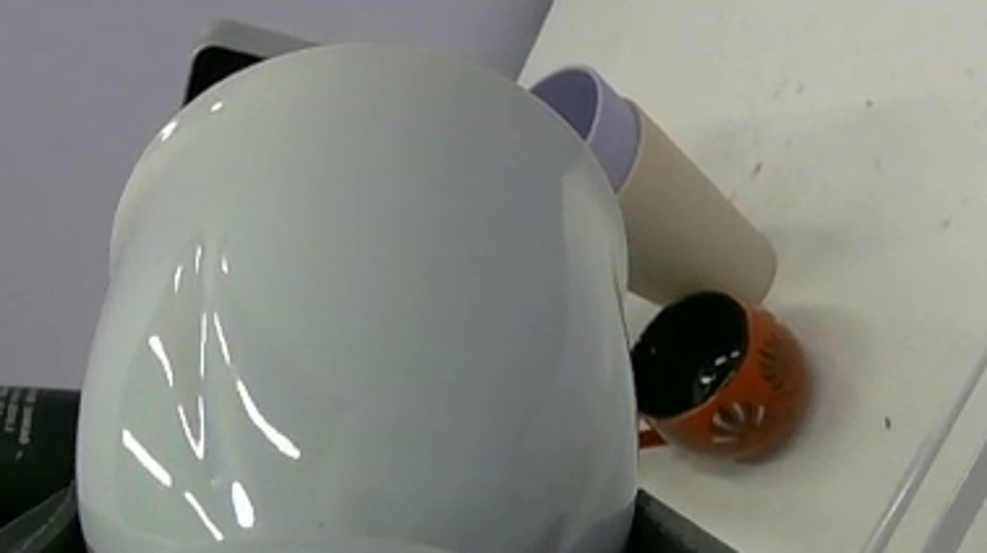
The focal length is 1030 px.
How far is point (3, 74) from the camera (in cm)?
73.8
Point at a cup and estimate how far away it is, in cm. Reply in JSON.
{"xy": [693, 241], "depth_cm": 52.4}
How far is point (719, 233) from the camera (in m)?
0.53
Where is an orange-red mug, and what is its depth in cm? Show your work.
Location: (721, 376)
Edge pixels: (720, 293), (720, 455)
Apparent span = 455 - 293 = 162 px
Physical span: about 8.1 cm
Distance = focal length * physical span / apparent span = 1030 * 8.1 / 162 = 51.5 cm
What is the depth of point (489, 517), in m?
0.11
